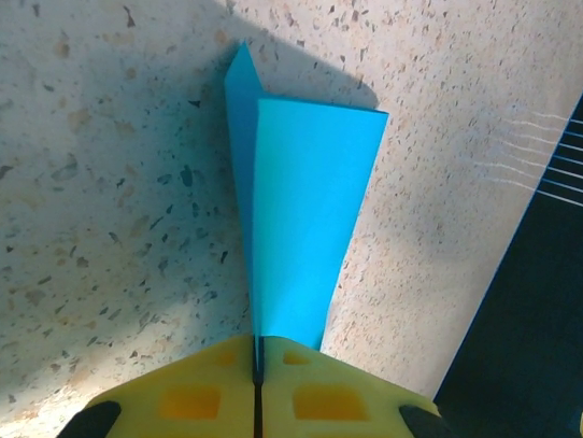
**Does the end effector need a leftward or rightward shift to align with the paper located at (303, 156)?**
I'm going with right.

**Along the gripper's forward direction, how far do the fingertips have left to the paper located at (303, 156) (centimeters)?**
3.9 cm ahead.

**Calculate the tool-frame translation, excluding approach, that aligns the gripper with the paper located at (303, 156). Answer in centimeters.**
Move the gripper 1.2 cm right and 3.3 cm up.

